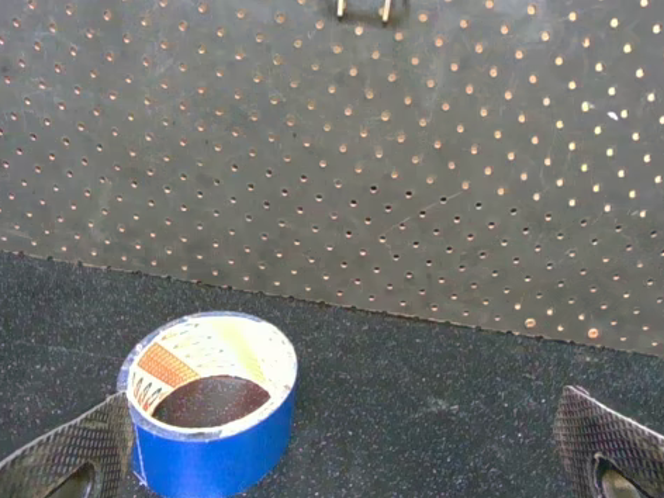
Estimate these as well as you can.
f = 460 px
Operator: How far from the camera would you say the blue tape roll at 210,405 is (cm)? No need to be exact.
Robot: 28 centimeters
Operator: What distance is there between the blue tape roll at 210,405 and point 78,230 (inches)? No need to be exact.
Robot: 8 inches
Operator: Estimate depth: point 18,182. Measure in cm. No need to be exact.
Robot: 37 centimeters
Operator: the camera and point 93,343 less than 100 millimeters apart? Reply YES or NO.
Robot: NO
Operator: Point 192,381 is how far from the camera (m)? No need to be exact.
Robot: 0.29 meters
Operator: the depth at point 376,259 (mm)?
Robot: 356 millimeters
